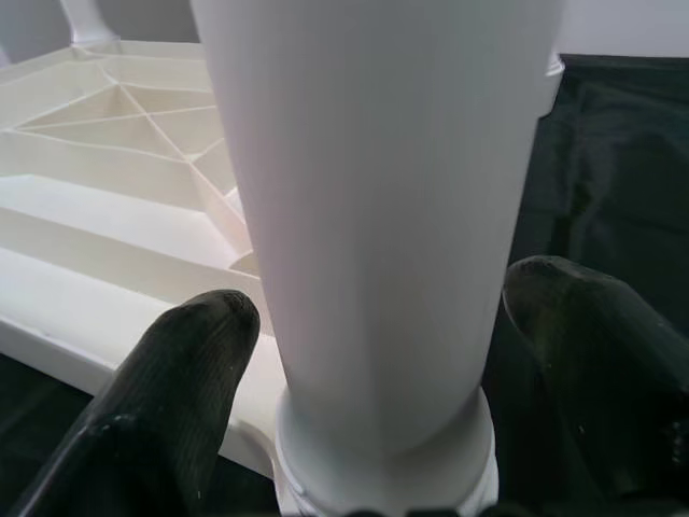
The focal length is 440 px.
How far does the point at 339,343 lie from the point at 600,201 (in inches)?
11.39

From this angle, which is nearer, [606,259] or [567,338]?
[567,338]

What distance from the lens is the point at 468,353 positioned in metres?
0.07

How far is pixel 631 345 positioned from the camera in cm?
6.3

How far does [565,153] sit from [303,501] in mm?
345

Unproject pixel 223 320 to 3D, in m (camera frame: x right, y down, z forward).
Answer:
(-0.023, 0.012, 0.081)

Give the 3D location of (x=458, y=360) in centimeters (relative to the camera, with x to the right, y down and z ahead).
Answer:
(1.8, 1.7, 6.8)

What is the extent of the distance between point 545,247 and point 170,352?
23.6 centimetres

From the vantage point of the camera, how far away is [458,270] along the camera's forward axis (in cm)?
5.9

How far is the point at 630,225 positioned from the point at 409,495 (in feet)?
0.85

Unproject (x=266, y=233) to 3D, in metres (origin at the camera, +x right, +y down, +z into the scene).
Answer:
(-0.011, -0.003, 0.061)

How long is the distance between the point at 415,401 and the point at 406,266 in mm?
27

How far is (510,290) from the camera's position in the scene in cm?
9.5

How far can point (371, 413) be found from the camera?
72 mm

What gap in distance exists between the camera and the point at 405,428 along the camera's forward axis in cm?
7.4

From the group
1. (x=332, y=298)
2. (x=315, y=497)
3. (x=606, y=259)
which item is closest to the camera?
(x=332, y=298)

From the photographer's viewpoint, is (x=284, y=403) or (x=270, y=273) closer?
(x=270, y=273)

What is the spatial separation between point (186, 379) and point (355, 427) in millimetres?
30

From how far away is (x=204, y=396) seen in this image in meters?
0.07

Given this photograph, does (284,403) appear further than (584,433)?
Yes

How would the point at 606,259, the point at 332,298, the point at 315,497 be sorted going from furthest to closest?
1. the point at 606,259
2. the point at 315,497
3. the point at 332,298

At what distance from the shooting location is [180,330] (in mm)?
72

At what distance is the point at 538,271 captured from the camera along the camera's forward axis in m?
0.09
